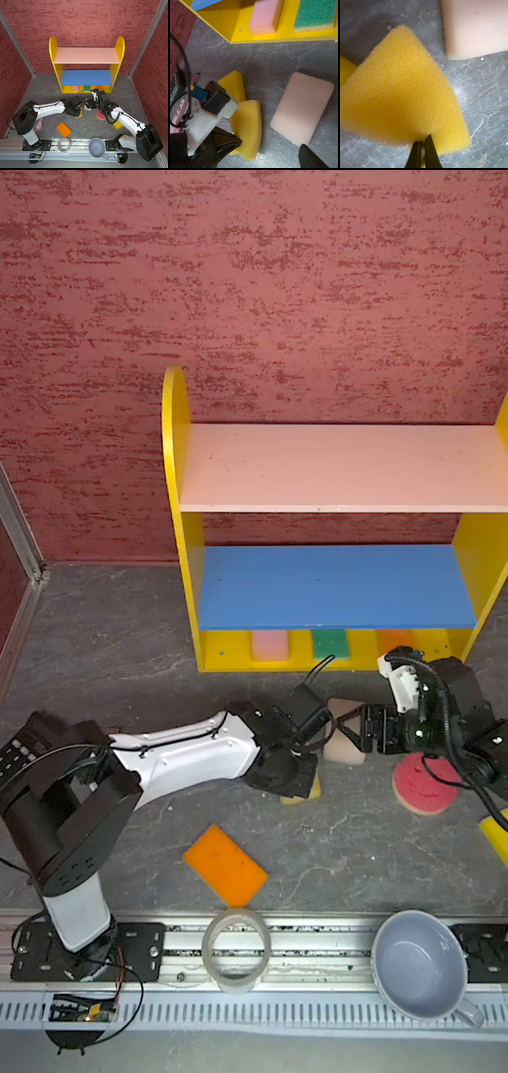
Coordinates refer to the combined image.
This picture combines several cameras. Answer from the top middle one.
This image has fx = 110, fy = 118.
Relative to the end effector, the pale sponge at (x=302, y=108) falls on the right.
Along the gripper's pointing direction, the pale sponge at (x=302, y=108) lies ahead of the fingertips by 8.7 centimeters.
